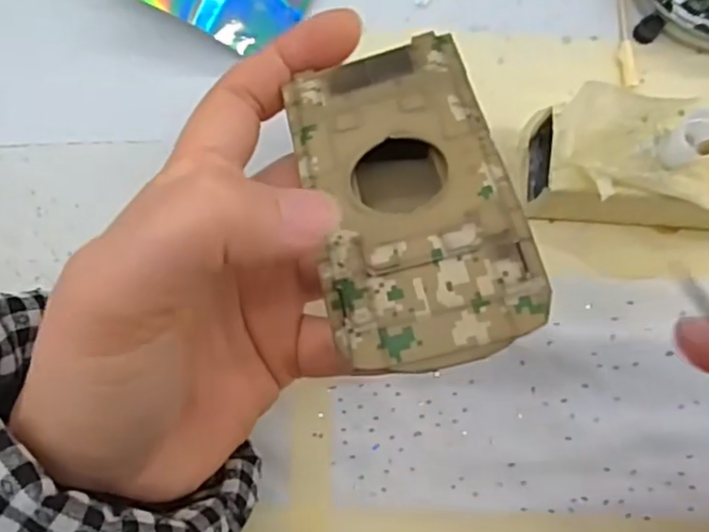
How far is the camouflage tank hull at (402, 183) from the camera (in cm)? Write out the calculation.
Opposite edges: (359, 59), (459, 364)
Physical size ≈ 8.3 cm
Apparent size = sqrt((459 - 359)^2 + (364 - 59)^2) = 321 px
Focal length ≈ 660 px
Distance = focal length * physical size / apparent size = 660 * 8.3 / 321 = 17.1 cm
